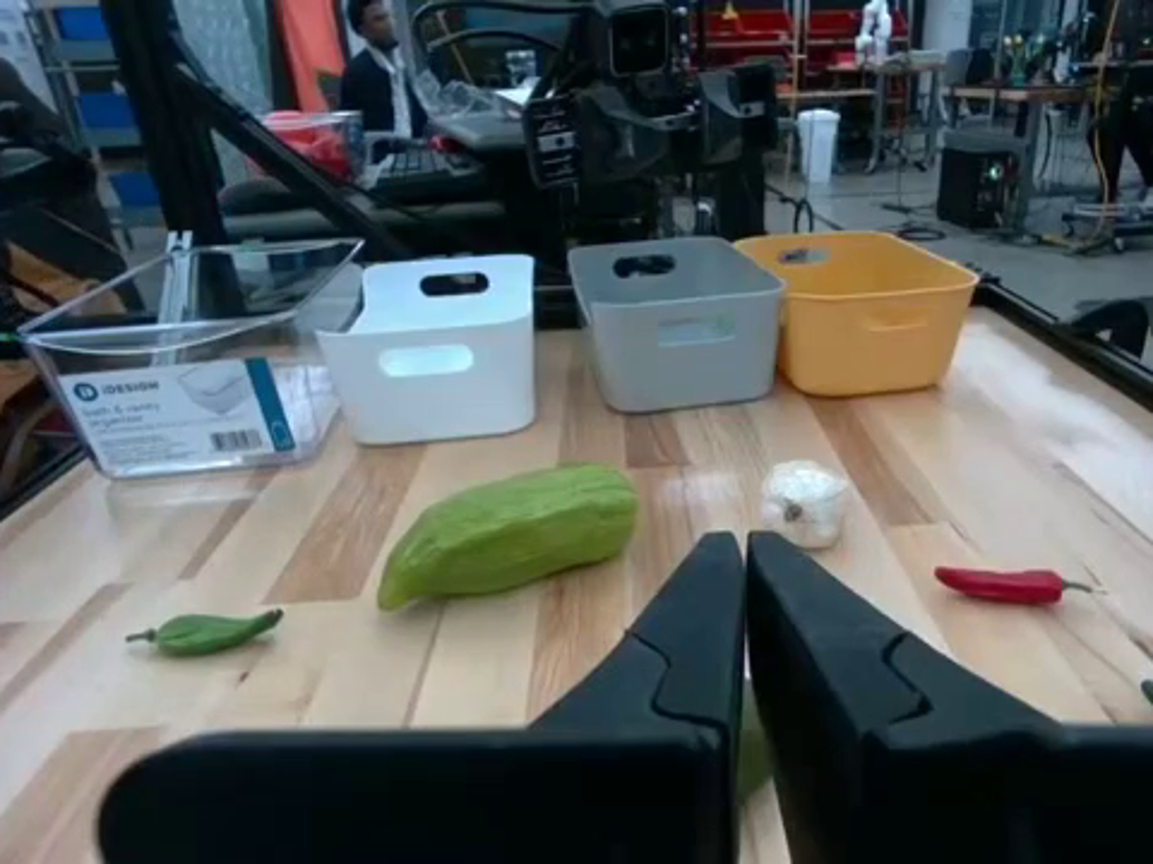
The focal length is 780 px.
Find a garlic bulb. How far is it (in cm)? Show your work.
Position in the image: (805, 490)
Edge pixels: (763, 496), (843, 512)
Size in the image = √((843 − 763)² + (512 − 496)²) = 82 px
Real size ≈ 4.0 cm
Depth = focal length × real size ÷ size in the image = 780 × 4.0 ÷ 82 = 38.0 cm
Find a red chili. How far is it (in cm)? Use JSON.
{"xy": [1029, 586], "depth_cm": 34.2}
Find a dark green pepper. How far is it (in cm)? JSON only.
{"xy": [195, 634], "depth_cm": 33.4}
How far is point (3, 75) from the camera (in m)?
1.150
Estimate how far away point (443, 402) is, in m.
0.507
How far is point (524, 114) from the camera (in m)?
0.511
